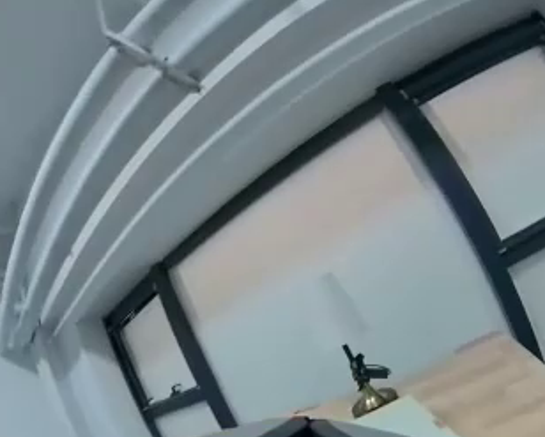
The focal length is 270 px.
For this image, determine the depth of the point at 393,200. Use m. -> 1.085
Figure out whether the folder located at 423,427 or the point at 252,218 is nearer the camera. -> folder located at 423,427
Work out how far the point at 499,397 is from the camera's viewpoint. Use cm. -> 29.3
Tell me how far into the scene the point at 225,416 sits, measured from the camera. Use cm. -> 132.1
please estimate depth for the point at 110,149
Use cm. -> 106.9
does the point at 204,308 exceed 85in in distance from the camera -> No.
